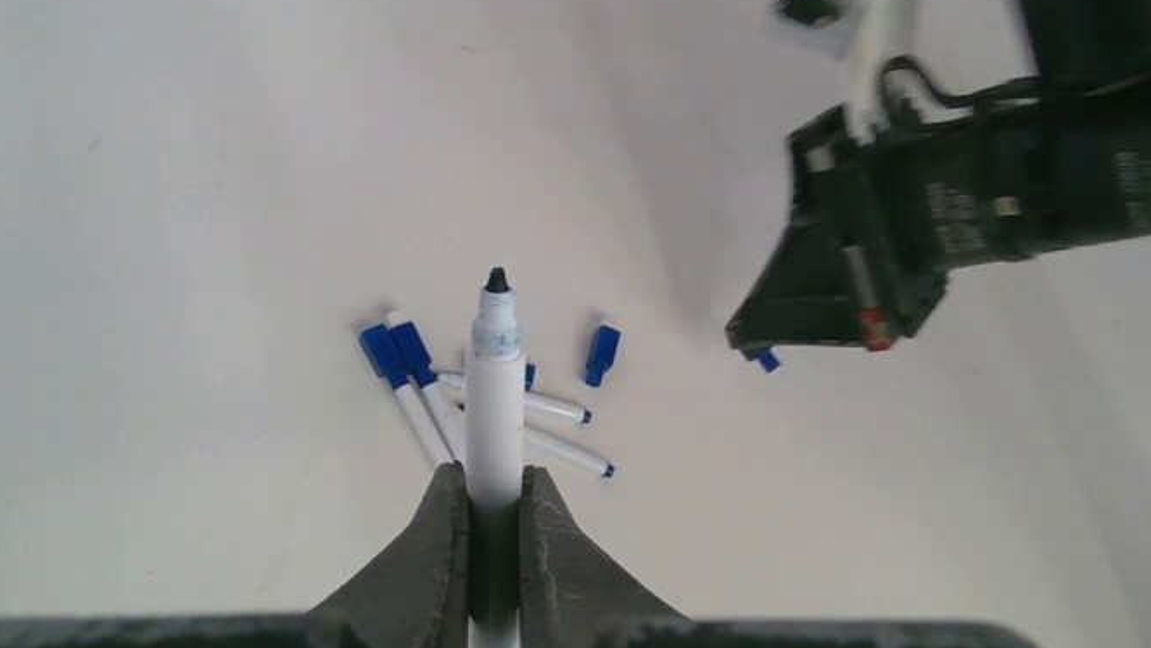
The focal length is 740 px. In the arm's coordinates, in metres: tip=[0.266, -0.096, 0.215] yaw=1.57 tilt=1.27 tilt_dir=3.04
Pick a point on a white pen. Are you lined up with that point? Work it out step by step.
White pen: pixel (495, 353)
Where the gripper would land if lowered straight down: (365, 593)
Offset right in the picture ≈ -0.014 m, ignoring height (the point only appears right of the landing spot because of the viewpoint)
Offset up in the picture ≈ 0.007 m
Picture right, in the arm's axes = (cos(yaw), sin(yaw)) = (cos(1.57), sin(1.57)) = (0.001, 1.000)
Picture up, in the arm's axes = (-sin(yaw), cos(yaw)) = (-1.000, 0.001)
Move = offset right × picture right + offset up × picture up = -0.014 × (0.001, 1.000) + 0.007 × (-1.000, 0.001) = (-0.007, -0.014) m
Target = tip + move = (0.266, -0.096) + (-0.007, -0.014) = (0.259, -0.110) m
Distance to move = √((-0.007)² + (-0.014)²) = 0.016 m
Lined up (within 0.02 m)? 0.016 < 0.02, so yes
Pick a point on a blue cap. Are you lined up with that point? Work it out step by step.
Blue cap: pixel (377, 344)
Where the gripper would land if lowered straight down: (365, 593)
Offset right in the picture ≈ -0.003 m
Offset up in the picture ≈ 0.117 m
Picture right, in the arm's axes = (cos(yaw), sin(yaw)) = (cos(1.57), sin(1.57)) = (0.001, 1.000)
Picture up, in the arm's axes = (-sin(yaw), cos(yaw)) = (-1.000, 0.001)
Move = offset right × picture right + offset up × picture up = -0.003 × (0.001, 1.000) + 0.117 × (-1.000, 0.001) = (-0.117, -0.003) m
Target = tip + move = (0.266, -0.096) + (-0.117, -0.003) = (0.149, -0.099) m
Distance to move = √((-0.117)² + (-0.003)²) = 0.117 m
Lined up (within 0.02 m)? 0.117 ≥ 0.02, so no
